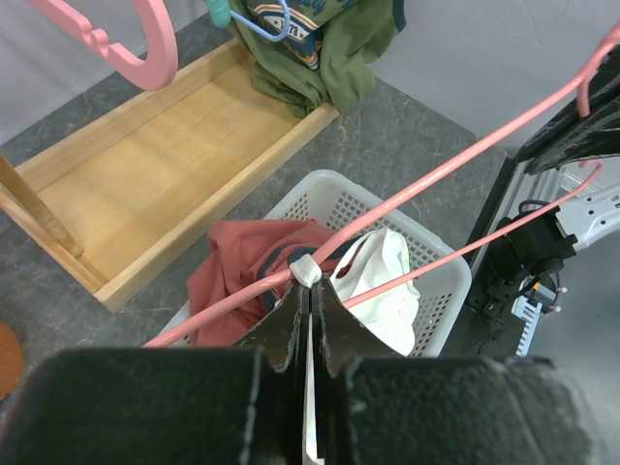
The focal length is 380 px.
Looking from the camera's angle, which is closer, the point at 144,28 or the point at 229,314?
the point at 144,28

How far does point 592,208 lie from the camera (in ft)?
1.60

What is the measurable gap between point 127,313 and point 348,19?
523 millimetres

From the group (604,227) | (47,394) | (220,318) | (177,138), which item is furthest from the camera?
(177,138)

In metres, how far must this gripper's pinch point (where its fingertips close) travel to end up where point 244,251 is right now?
0.29

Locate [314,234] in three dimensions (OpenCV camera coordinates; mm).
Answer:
(-2, 1, 468)

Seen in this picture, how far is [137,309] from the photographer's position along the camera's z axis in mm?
509

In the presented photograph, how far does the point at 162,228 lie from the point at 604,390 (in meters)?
0.71

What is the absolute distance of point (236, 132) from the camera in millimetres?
671

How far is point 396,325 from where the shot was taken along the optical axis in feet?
1.25

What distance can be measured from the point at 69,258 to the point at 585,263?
82.3 cm

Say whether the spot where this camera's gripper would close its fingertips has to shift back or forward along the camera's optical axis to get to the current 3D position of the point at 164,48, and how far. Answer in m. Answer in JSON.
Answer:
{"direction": "forward", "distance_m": 0.037}

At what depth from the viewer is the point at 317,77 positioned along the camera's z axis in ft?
2.06

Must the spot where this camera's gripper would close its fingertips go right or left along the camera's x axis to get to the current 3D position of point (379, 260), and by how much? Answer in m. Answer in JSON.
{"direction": "right", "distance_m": 0.068}

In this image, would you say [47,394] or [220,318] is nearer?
[47,394]

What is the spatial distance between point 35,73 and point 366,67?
0.53 metres

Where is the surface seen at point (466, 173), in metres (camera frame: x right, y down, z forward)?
(0.291, -0.115, 0.730)

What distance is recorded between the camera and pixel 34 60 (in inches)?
22.64

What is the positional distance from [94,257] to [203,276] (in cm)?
22.4

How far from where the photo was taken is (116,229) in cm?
55.1

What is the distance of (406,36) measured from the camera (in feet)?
2.47

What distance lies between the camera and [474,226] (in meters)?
0.68

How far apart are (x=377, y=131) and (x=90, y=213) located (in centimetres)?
51.8

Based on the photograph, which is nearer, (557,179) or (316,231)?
(316,231)

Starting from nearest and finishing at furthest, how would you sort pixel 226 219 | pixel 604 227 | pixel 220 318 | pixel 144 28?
pixel 144 28
pixel 220 318
pixel 604 227
pixel 226 219

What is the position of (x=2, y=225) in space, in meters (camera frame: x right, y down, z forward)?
(-0.443, -0.012, 0.530)

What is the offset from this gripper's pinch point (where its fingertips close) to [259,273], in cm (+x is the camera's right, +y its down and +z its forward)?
(-6.1, 2.5, 27.0)
